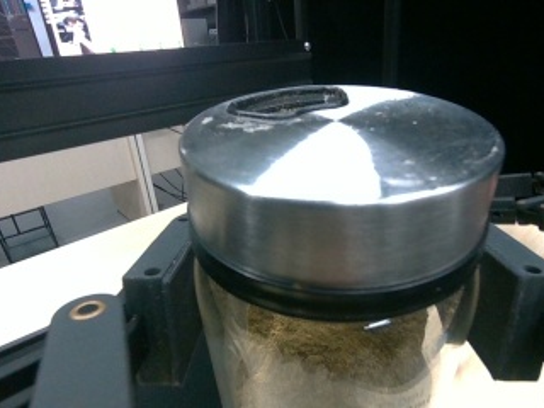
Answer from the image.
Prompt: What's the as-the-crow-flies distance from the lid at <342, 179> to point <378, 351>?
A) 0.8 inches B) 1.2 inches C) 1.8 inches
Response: B)

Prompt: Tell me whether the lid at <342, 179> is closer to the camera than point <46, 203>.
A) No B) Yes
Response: B)

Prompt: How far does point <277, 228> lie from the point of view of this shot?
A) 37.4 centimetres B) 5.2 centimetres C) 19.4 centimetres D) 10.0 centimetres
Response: B)

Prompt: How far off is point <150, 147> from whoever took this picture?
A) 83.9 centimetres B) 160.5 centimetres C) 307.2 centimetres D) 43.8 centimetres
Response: B)

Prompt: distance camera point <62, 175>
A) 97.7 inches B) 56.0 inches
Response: B)

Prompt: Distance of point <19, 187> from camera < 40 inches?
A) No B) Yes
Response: A)

